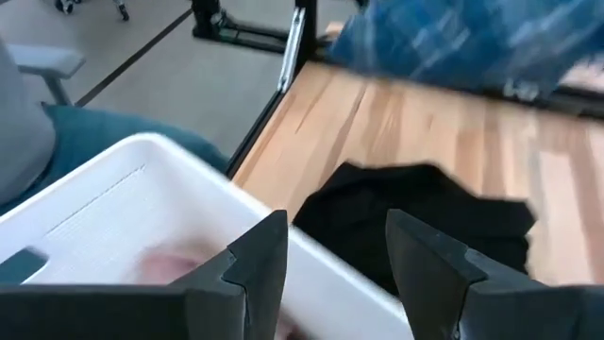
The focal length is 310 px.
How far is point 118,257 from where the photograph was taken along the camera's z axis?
0.261m

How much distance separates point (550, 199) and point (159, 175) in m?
0.523

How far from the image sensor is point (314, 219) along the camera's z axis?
1.233ft

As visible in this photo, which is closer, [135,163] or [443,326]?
[443,326]

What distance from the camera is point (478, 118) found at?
0.554 m

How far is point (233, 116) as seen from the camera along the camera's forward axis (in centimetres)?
183.7

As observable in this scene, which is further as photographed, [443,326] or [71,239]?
[71,239]

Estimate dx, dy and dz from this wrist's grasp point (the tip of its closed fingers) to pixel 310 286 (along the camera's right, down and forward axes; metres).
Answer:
(-0.007, 0.057, 0.092)

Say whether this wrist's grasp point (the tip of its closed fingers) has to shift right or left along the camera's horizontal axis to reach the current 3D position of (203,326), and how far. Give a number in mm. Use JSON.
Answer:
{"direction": "left", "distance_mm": 24}

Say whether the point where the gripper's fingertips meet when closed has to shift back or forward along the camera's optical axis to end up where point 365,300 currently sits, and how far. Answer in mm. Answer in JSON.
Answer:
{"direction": "forward", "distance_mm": 59}

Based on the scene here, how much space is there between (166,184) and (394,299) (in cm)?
28.0

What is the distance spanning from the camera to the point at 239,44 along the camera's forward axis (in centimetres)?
69.6

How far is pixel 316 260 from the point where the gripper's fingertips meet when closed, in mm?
74

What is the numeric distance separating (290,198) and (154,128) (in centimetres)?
61.5

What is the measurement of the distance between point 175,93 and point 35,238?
6.505 ft

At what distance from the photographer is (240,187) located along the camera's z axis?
464mm

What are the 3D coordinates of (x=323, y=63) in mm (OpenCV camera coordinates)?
(37, -233, 657)

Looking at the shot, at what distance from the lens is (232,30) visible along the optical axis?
2.312ft

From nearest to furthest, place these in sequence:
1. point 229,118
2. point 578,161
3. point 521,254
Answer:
point 521,254 < point 578,161 < point 229,118

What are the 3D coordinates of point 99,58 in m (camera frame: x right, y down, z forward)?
(-1.513, -0.837, 2.221)

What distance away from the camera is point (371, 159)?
1.634 ft

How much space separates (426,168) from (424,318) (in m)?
0.349

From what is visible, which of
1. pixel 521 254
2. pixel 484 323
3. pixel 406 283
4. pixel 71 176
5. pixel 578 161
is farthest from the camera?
pixel 578 161

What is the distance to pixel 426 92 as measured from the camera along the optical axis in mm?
600

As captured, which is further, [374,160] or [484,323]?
[374,160]

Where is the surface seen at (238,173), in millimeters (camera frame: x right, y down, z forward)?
(-106, 1, 480)

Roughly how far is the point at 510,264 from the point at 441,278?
1.085 feet
